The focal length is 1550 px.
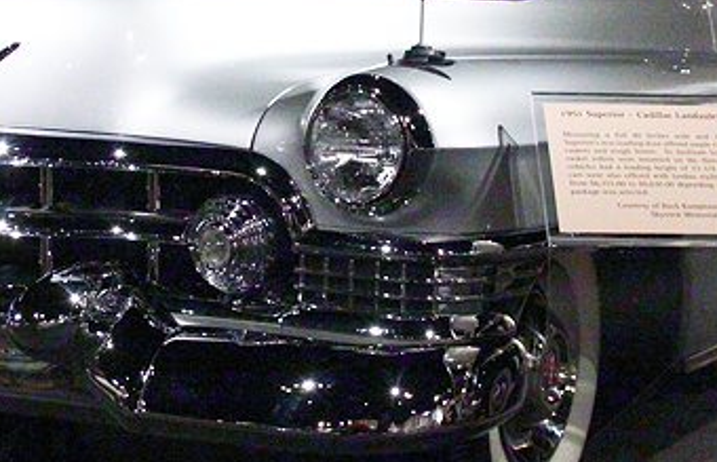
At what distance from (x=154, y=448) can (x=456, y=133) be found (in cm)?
157

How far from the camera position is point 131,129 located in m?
2.78

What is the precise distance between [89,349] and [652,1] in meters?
1.53

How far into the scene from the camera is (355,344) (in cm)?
260

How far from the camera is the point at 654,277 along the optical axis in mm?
3056

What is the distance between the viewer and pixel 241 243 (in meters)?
2.68

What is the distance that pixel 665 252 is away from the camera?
9.76 feet

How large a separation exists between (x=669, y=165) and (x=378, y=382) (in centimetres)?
59

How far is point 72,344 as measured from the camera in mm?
2676

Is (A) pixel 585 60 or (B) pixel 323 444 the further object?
(A) pixel 585 60

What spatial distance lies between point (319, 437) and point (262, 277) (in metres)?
0.33

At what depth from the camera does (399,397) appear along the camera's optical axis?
2.50 m

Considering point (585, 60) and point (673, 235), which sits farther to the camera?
point (585, 60)

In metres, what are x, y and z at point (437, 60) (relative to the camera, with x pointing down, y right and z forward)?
(-0.31, 0.14, 2.80)

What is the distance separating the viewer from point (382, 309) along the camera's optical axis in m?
2.63

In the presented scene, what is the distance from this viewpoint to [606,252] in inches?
118

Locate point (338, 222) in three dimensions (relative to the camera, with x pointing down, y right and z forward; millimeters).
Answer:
(-15, -34, 2649)

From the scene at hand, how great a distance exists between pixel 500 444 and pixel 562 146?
0.70 metres

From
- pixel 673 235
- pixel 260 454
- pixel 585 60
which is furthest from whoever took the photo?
pixel 260 454

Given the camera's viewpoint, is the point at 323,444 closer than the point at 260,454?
Yes

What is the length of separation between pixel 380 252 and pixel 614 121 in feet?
1.46

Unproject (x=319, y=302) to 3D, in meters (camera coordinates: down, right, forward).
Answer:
(0.12, -0.07, 2.68)

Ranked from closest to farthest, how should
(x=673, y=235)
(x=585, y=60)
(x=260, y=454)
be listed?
(x=673, y=235) < (x=585, y=60) < (x=260, y=454)
